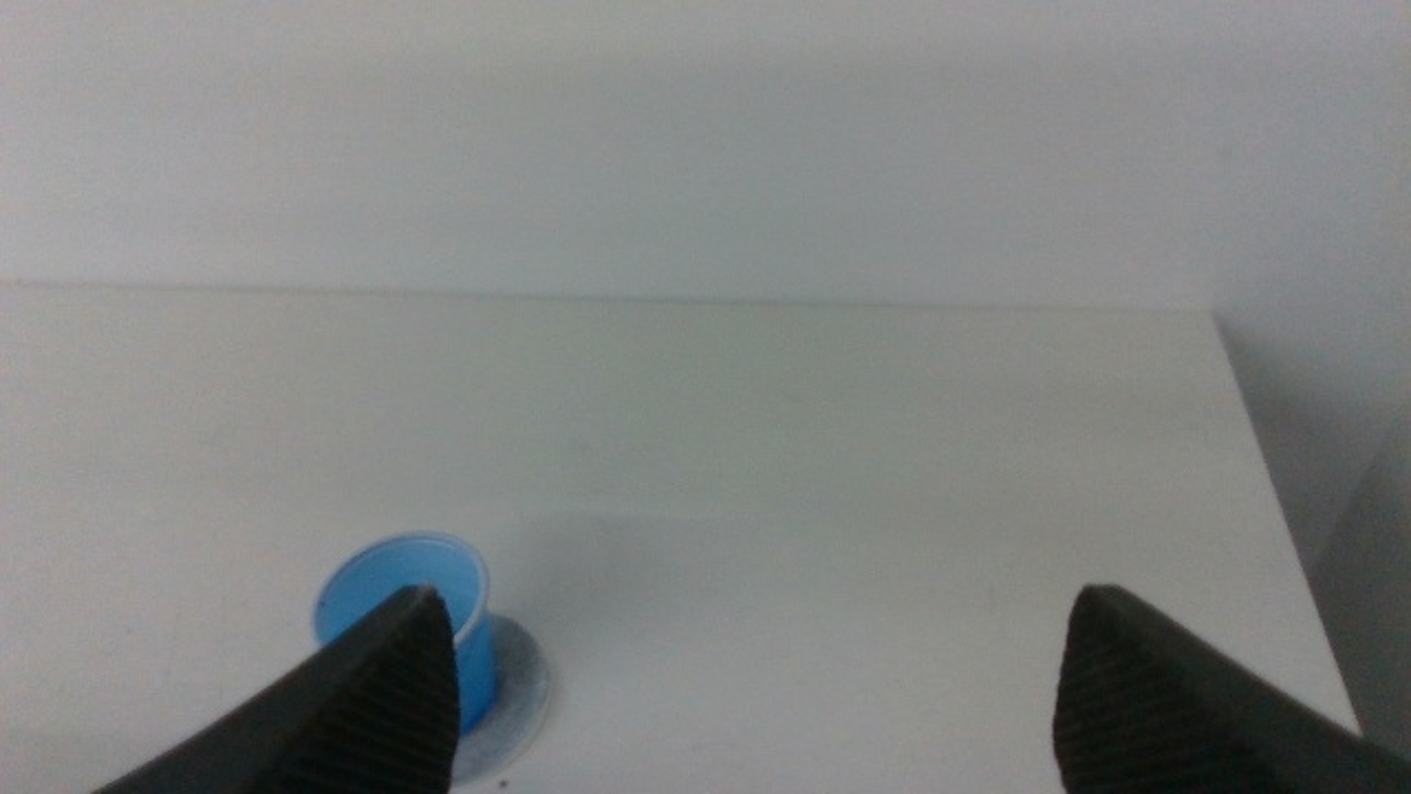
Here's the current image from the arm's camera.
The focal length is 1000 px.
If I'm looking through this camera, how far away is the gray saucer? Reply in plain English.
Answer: Maybe 0.466 m.
